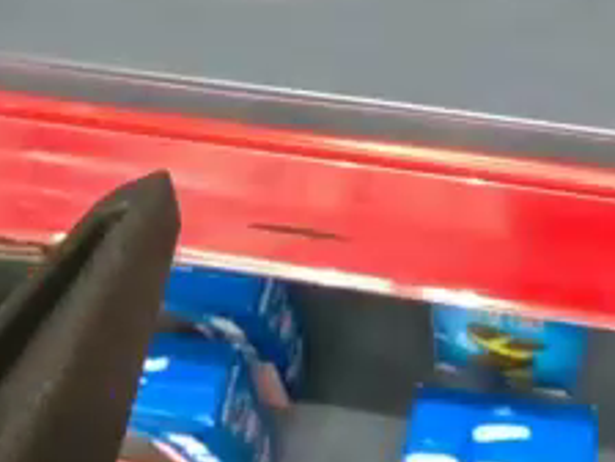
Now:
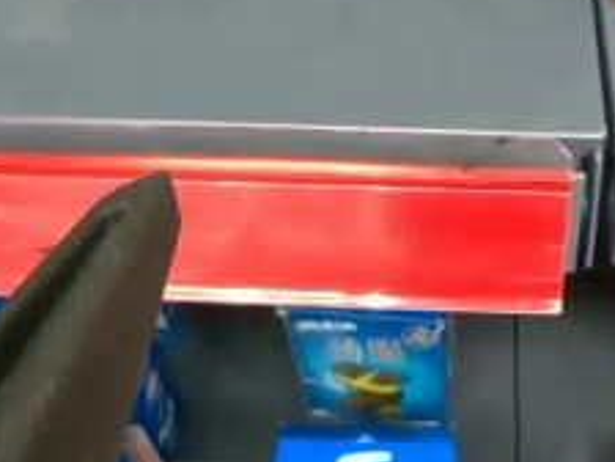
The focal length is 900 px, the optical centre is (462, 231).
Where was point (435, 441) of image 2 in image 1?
[575, 421]
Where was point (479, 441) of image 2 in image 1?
[606, 418]
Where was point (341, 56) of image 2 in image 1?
[587, 43]
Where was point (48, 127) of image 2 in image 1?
[273, 97]
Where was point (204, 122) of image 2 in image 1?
[439, 107]
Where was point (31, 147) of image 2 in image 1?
[254, 116]
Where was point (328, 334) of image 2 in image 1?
hidden
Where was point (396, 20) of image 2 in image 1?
out of view
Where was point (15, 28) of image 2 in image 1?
out of view
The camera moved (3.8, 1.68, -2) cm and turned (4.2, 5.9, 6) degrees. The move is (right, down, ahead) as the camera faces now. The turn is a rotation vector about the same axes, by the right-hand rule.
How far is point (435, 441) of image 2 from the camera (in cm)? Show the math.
Same point in image 1: (575, 421)
Lens distortion: small
With the camera's turn undone = (575, 421) rotated by (-4.2, -5.9, -6) degrees = (506, 481)
Parallax in x = 506 - 435 = 71 px
Pixels from centre = 506 - 462 = 44 px
Depth = (focal length × move right - pixels from centre × move ahead) / parallax = (900 × 3.8 - 44 × (-2)) / 71 = (3420 - (-88)) / 71 = 3508 / 71 = 49.4 cm
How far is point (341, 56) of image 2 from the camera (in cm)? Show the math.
Same point in image 1: (587, 43)
Lens distortion: small
With the camera's turn undone = (587, 43) rotated by (-4.2, -5.9, -6) degrees = (476, 105)
Parallax in x = 476 - 341 = 135 px
Pixels from centre = 476 - 462 = 14 px
Depth = (focal length × move right - pixels from centre × move ahead) / parallax = (900 × 3.8 - 14 × (-2)) / 135 = (3420 - (-28)) / 135 = 3448 / 135 = 25.5 cm
